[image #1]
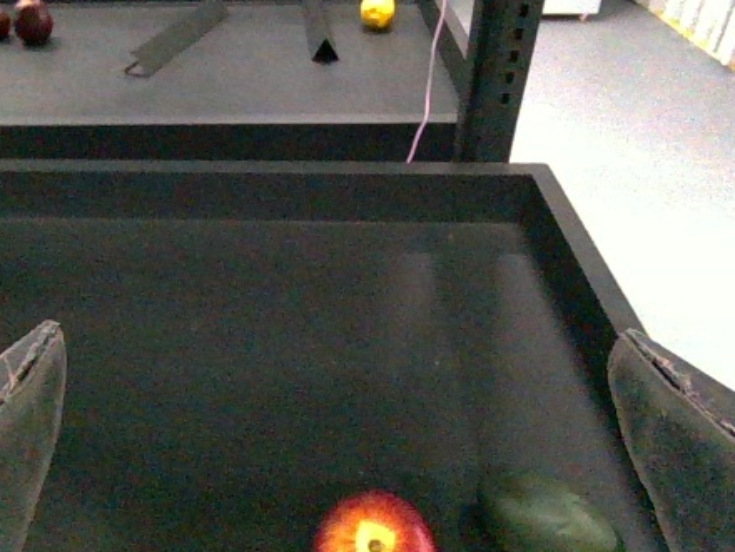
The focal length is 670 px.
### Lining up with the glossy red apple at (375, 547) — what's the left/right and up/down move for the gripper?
49 mm to the right; 320 mm down

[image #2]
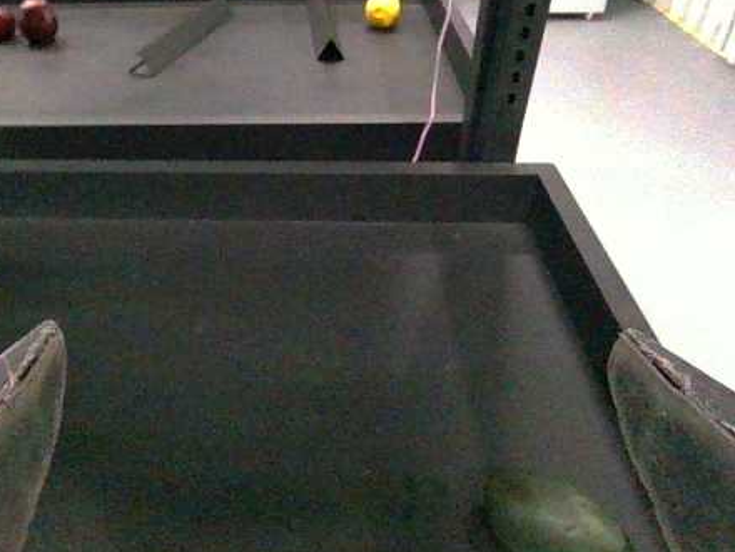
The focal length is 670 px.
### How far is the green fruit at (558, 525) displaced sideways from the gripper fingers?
175 mm to the right

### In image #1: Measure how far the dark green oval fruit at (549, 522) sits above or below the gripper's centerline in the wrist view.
338 mm down

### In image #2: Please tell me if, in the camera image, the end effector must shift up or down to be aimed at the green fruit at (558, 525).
down

